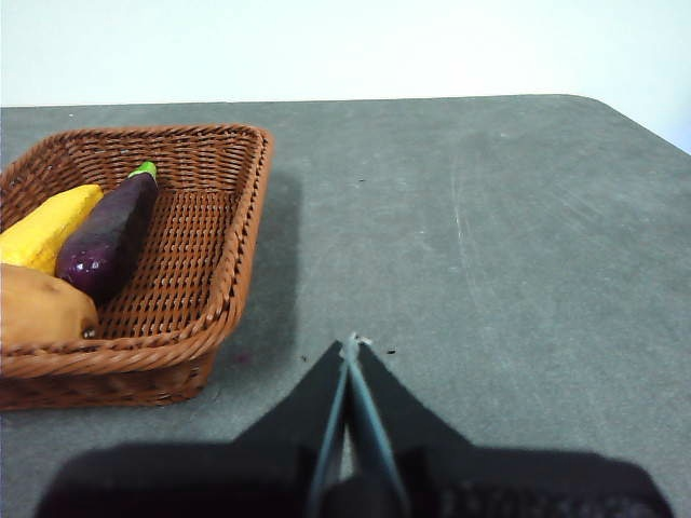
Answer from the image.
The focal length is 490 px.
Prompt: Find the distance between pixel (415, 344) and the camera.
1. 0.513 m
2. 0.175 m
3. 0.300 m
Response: 3

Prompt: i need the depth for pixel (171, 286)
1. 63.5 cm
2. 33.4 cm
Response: 2

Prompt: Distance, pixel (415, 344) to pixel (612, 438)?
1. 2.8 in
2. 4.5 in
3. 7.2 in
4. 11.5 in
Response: 2

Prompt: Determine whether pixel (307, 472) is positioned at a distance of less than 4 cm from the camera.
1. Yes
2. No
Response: 2

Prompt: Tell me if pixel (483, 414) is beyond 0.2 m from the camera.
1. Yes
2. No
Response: 1

